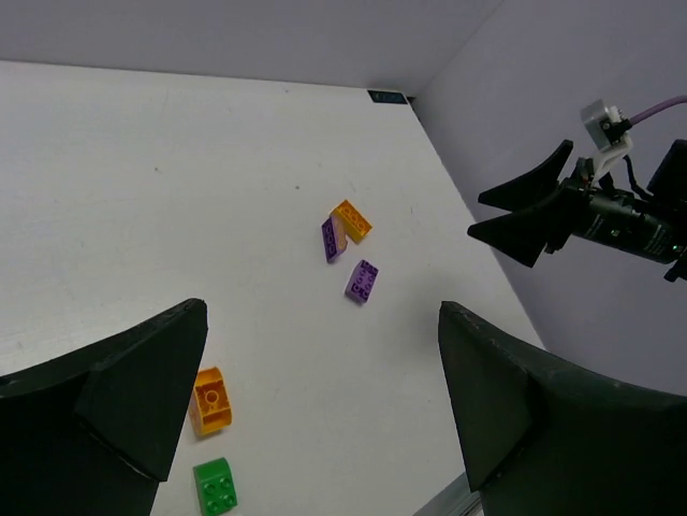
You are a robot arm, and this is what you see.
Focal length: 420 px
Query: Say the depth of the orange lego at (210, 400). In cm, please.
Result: 43.5
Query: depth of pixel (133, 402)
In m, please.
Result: 0.098
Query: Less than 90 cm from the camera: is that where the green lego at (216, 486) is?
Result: yes
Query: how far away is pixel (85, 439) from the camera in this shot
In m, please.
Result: 0.080
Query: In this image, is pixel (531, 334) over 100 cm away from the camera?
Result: no
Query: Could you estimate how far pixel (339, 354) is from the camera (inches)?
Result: 22.5
